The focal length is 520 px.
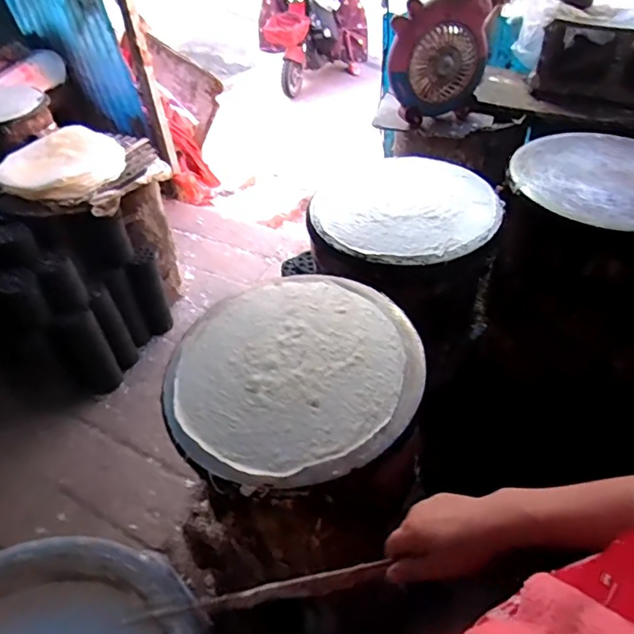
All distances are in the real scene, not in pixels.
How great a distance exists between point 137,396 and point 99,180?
2.428 ft

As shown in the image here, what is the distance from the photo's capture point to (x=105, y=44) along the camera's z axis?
2.163 meters

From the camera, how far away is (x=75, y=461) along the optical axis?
1.691 m

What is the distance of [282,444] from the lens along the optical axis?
27.22 inches

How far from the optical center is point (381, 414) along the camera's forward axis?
71.2 centimetres

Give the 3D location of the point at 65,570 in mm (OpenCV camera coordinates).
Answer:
(-356, 352, 794)

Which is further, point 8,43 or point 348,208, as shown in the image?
point 8,43

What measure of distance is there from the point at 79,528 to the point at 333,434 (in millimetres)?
1175

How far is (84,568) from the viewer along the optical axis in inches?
31.11

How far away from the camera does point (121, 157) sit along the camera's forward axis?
1648mm

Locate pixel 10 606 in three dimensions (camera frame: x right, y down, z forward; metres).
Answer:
(-0.422, 0.393, 0.780)

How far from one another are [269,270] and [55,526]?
47.90 inches

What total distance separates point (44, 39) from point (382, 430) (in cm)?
259.4

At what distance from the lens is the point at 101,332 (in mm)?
1731

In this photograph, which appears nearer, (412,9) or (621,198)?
(621,198)

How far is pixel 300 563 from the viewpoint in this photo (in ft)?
2.745

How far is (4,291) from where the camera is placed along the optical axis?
4.852 ft

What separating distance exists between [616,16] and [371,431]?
46.29 inches

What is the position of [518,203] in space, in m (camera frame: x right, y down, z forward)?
(0.409, -0.233, 1.039)

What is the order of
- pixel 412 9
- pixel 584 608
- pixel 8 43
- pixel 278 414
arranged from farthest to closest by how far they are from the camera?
pixel 8 43
pixel 412 9
pixel 278 414
pixel 584 608

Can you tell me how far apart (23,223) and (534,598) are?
163.5 cm

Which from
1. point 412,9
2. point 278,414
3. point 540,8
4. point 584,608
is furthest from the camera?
point 540,8
